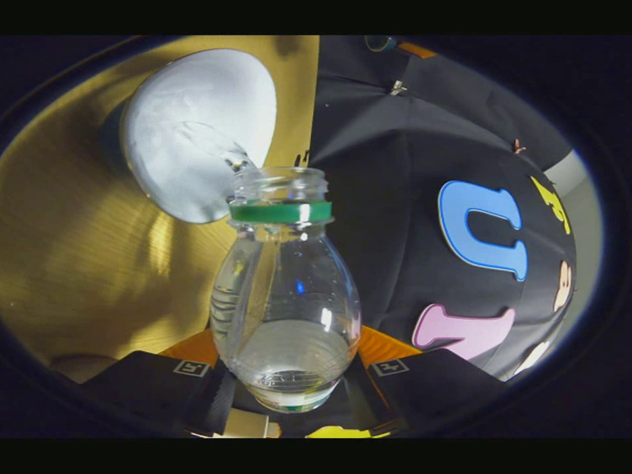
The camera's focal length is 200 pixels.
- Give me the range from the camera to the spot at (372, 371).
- I'd estimate 6.4 cm.
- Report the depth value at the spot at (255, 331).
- Roughly 6.6 cm.
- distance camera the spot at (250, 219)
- Looks like 6.9 cm.
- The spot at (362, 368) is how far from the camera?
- Somewhere near 7.2 cm.
